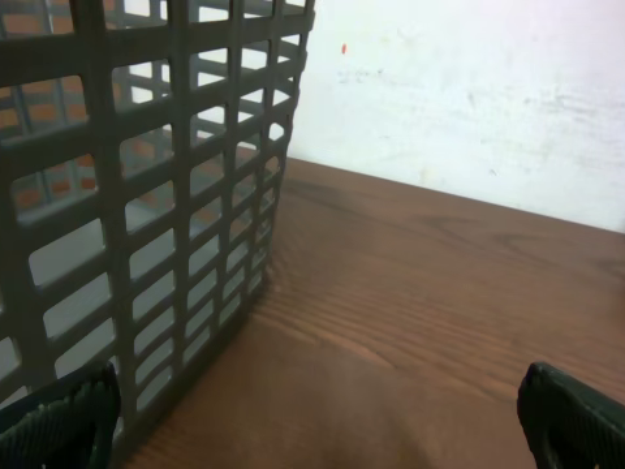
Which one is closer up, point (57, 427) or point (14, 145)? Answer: Point (57, 427)
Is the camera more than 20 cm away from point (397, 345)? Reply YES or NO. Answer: YES
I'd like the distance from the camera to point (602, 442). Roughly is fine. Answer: 7 cm
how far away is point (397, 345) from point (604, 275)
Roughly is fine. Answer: 28 cm
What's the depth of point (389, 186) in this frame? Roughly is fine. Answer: 60 cm
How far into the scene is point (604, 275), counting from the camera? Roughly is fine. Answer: 46 cm
